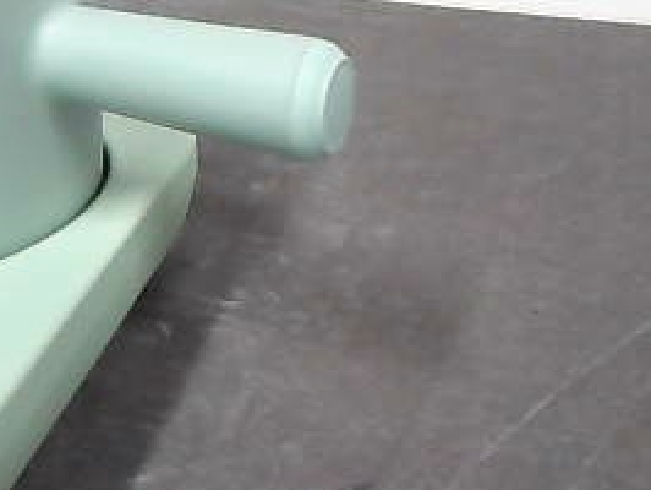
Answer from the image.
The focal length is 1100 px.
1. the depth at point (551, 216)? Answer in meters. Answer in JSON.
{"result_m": 0.472}
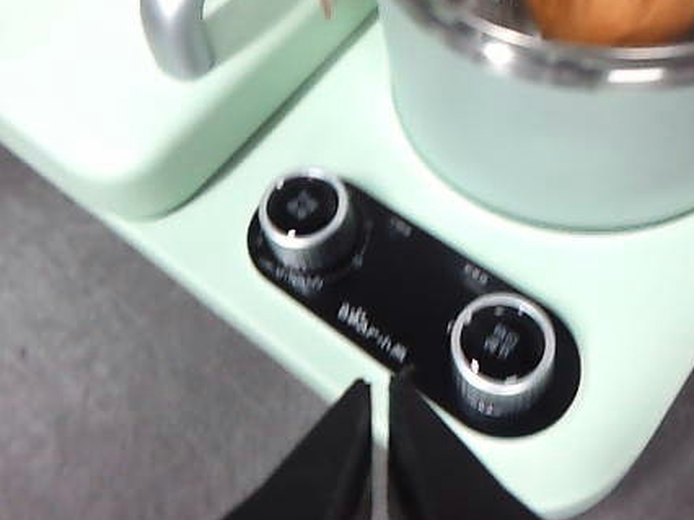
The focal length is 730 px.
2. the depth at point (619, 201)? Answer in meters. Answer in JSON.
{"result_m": 0.246}
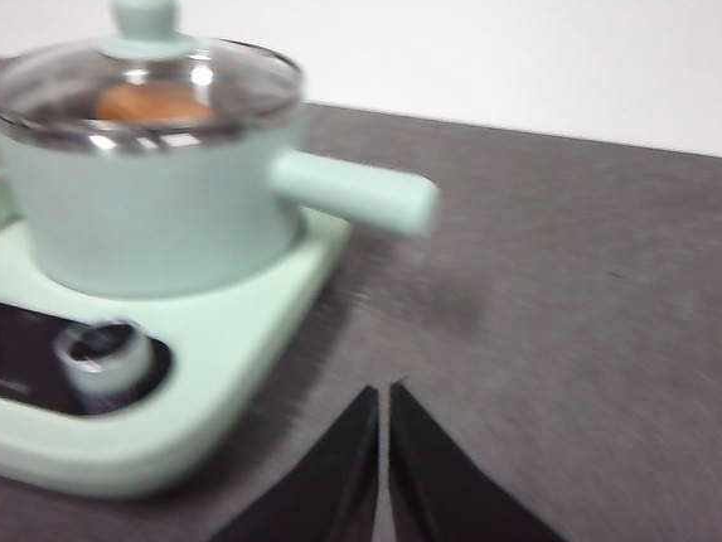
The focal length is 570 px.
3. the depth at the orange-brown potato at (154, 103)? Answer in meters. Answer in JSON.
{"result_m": 0.277}
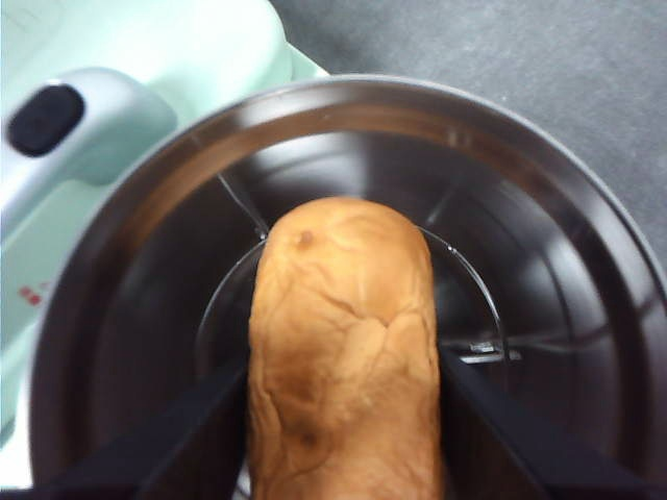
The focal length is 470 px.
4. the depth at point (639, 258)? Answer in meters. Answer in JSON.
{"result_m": 0.106}
